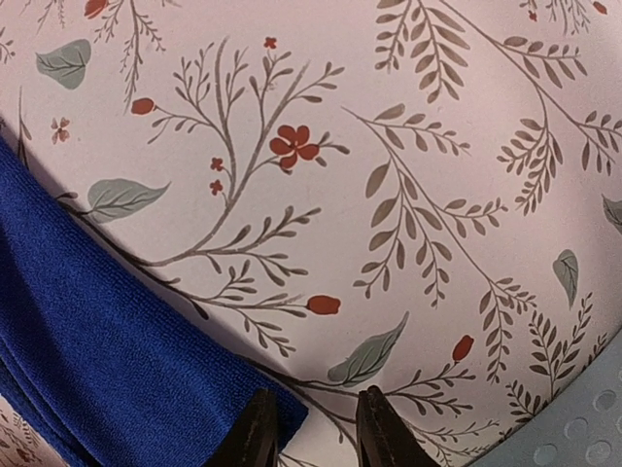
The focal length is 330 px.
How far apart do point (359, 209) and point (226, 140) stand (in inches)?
1.70

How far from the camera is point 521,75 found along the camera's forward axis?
0.085m

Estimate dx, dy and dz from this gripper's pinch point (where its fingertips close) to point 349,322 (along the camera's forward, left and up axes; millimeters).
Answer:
(5, -10, 24)

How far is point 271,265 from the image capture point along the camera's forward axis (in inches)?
3.81

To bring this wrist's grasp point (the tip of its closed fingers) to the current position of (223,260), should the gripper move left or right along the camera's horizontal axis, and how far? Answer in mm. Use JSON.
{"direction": "left", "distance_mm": 28}

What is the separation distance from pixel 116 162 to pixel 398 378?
11.8cm

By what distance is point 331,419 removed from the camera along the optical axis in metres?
0.104

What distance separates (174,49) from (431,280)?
10.9 cm

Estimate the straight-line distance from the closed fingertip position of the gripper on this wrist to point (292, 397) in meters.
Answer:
0.011

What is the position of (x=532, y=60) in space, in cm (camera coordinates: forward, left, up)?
(8.4, -7.4, 5.7)

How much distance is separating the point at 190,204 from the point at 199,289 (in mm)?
26

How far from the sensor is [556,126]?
87 mm

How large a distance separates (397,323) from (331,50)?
85 millimetres

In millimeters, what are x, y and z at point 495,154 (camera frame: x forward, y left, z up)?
(90, -56, 24)

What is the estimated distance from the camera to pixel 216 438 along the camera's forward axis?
101 mm

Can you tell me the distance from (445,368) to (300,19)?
121mm

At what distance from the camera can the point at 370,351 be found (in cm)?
10.0

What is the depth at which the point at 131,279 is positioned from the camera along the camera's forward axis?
95 mm

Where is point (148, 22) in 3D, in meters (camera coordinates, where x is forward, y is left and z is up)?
(0.087, 0.055, 0.070)

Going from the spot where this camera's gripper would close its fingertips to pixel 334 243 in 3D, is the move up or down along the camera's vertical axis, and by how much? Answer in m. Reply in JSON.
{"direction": "up", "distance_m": 0.049}

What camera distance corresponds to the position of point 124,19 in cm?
8.6

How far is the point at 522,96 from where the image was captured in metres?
0.086
